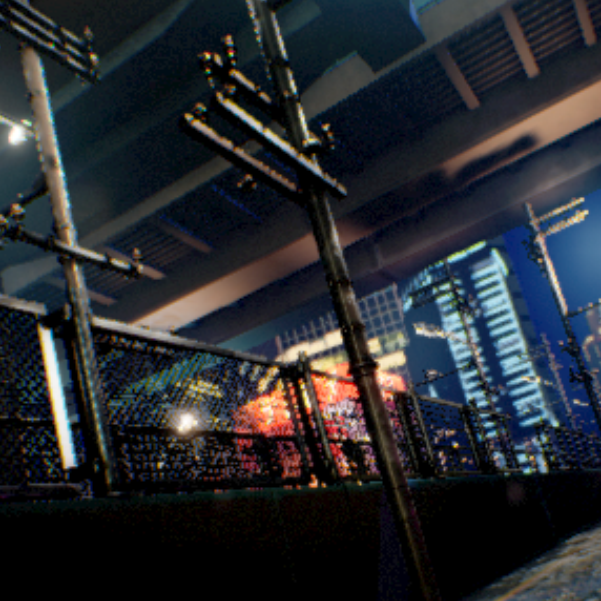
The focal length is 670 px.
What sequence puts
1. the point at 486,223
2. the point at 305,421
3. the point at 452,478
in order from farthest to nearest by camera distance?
1. the point at 486,223
2. the point at 452,478
3. the point at 305,421

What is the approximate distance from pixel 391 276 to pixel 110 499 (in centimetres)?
2786

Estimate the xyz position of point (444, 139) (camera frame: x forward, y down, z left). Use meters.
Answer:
(23.54, -5.29, -5.01)

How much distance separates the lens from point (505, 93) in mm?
22674

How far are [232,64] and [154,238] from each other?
2151 centimetres

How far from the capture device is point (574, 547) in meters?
9.04

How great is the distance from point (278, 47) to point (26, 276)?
23.3m

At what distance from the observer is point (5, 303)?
4.08 m

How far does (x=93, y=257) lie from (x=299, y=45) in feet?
35.3

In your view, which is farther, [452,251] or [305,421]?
[452,251]

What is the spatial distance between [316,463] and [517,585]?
8.04 ft

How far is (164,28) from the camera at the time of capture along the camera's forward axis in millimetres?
17333

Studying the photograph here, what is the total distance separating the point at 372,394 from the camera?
221 inches

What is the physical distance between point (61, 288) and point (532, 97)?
1939cm

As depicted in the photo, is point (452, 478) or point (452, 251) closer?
point (452, 478)

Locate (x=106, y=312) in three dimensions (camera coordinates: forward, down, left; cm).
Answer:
(3037, 76, 806)

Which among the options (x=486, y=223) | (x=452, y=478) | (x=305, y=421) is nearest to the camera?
(x=305, y=421)

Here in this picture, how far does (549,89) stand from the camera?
21872mm

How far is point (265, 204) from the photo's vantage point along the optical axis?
2651cm

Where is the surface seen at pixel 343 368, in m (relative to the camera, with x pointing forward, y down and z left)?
(75.70, 8.01, -5.11)

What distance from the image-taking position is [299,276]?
3224 cm

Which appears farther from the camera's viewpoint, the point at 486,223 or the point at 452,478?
the point at 486,223

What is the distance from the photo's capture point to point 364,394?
5633 mm
